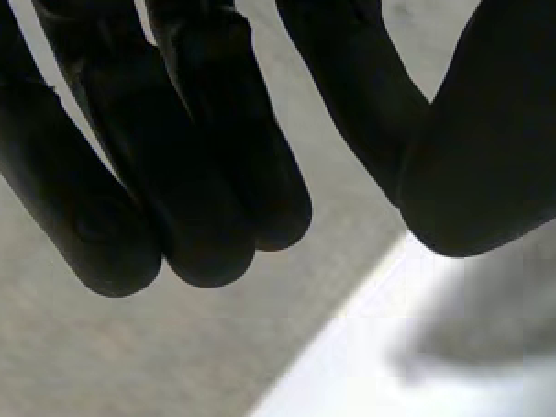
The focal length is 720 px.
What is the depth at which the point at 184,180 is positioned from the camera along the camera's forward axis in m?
0.124

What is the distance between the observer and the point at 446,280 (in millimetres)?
581

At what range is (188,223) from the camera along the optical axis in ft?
0.403

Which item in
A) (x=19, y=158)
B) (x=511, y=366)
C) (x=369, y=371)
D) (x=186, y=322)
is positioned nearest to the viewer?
(x=19, y=158)

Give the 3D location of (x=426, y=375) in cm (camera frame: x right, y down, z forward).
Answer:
(10.5, 11.8, 49.9)

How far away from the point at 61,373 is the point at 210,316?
5.50 inches

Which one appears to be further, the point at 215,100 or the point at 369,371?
the point at 369,371

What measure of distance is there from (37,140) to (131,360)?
544 millimetres

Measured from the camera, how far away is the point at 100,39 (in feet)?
0.427

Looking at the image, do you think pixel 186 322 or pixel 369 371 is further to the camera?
pixel 186 322

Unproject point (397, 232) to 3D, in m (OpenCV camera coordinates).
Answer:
(0.117, 0.024, 0.707)

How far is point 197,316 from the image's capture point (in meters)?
0.653

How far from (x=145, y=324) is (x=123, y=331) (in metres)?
0.020

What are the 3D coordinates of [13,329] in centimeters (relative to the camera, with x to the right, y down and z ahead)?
(-22.3, 10.3, 60.4)

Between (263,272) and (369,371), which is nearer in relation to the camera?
(369,371)

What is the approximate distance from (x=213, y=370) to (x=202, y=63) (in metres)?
0.552

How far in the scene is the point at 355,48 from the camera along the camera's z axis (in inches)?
5.86

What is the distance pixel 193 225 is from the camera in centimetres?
12.3

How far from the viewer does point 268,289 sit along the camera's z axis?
673mm

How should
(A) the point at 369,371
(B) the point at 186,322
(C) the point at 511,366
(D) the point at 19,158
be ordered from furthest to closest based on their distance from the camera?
1. (B) the point at 186,322
2. (A) the point at 369,371
3. (C) the point at 511,366
4. (D) the point at 19,158

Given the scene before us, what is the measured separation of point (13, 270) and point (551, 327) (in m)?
0.423

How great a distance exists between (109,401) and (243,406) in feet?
0.410

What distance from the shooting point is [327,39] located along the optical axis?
0.151 m
